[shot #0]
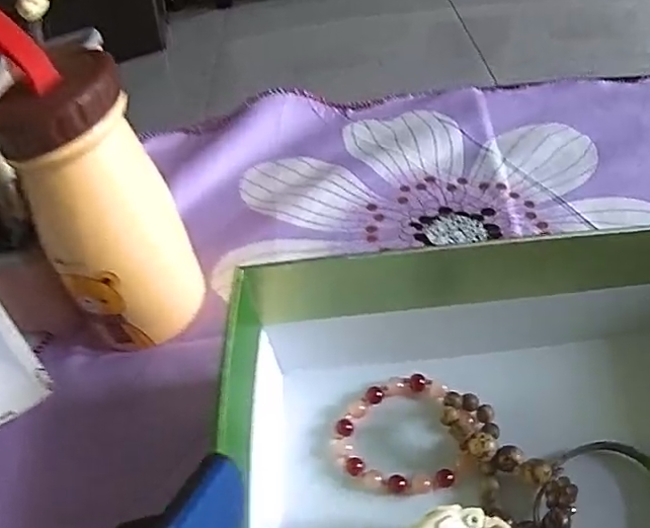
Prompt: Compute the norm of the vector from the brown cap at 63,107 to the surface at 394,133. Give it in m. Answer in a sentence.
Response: It's about 0.234 meters.

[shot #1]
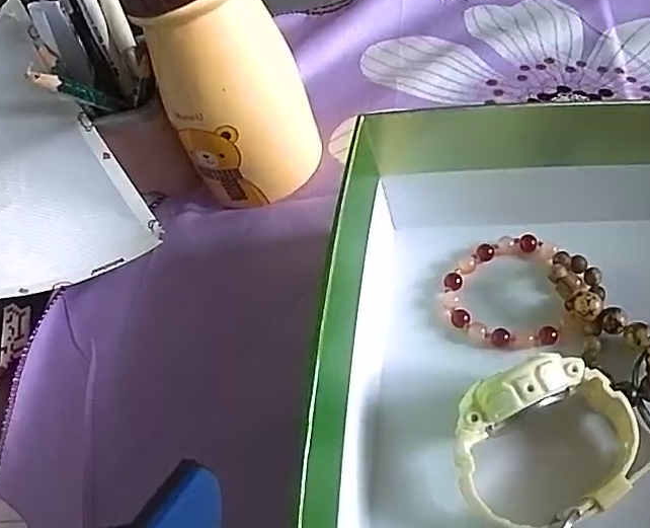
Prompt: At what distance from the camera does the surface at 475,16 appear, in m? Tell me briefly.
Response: About 0.385 meters.

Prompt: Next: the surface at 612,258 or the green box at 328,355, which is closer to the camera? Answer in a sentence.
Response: The green box at 328,355 sits closer.

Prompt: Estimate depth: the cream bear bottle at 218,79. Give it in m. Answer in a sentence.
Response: Its depth is about 0.270 meters.

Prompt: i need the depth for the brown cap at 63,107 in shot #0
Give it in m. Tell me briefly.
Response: Estimated at 0.224 meters.

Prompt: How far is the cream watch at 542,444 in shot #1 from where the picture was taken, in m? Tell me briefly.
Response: Somewhere near 0.213 meters.

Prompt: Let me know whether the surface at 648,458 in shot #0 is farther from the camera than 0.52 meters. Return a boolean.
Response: false

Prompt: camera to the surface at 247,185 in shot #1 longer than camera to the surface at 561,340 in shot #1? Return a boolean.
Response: true

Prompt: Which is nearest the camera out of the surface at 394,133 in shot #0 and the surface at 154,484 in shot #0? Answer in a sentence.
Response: It looks like the surface at 154,484 in shot #0 is nearer.

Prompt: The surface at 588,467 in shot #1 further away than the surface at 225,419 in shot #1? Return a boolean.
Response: false

